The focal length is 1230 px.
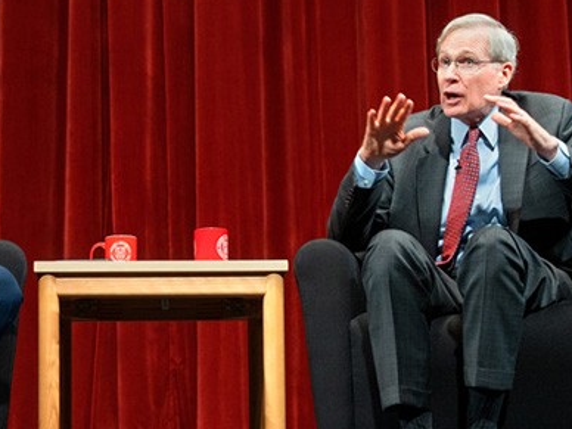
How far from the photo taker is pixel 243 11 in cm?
373

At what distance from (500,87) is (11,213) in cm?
160

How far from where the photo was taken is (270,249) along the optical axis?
146 inches

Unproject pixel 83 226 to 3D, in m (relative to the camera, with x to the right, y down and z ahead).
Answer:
(-0.61, 0.04, 3.64)

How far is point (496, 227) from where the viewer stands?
2.45 m

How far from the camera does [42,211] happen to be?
367 cm

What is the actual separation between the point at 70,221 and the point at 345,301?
1305 mm

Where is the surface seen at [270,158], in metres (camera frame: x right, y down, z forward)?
(-0.05, -0.17, 3.75)

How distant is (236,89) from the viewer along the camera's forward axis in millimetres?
3693

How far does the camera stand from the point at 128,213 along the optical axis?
3637 mm

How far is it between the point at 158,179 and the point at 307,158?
454mm

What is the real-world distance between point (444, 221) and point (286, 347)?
1.03 m

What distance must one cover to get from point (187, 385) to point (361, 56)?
1.13 metres

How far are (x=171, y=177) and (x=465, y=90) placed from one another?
1205mm

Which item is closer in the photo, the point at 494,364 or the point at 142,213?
the point at 494,364

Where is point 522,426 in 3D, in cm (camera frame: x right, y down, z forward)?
(47, 43, 251)

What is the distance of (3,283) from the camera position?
8.11 feet

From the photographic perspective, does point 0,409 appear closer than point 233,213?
Yes

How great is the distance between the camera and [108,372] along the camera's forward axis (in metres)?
3.58

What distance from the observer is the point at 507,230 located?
2.47 meters

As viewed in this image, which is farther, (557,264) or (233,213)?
(233,213)
